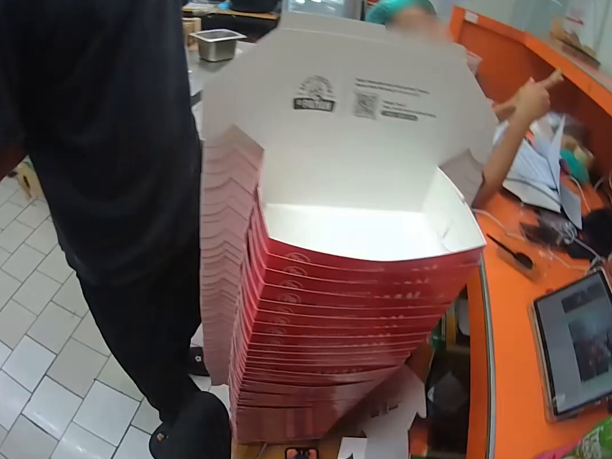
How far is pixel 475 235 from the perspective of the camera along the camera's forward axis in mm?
286

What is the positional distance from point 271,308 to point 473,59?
52.87 inches

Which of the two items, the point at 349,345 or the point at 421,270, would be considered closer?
the point at 421,270

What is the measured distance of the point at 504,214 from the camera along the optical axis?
0.780 m

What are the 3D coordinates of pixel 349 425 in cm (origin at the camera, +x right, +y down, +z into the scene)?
(9.5, 39.3, 62.7)

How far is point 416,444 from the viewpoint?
0.916m

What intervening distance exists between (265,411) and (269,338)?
1.446 feet

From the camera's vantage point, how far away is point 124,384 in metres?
1.040

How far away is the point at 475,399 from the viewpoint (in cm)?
49.7

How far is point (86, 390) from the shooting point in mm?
970

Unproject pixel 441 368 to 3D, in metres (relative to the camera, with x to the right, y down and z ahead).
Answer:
(0.492, 0.499, 1.136)

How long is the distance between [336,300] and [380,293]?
3.5 cm

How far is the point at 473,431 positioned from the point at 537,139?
1131 millimetres

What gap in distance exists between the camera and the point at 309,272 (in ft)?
0.805

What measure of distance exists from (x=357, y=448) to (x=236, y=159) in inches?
22.81

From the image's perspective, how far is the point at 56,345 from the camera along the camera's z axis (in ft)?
3.415

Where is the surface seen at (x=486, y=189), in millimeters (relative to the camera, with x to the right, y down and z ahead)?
(435, -88, 767)

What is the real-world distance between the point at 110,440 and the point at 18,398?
0.387 metres

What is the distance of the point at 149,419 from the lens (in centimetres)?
97.6
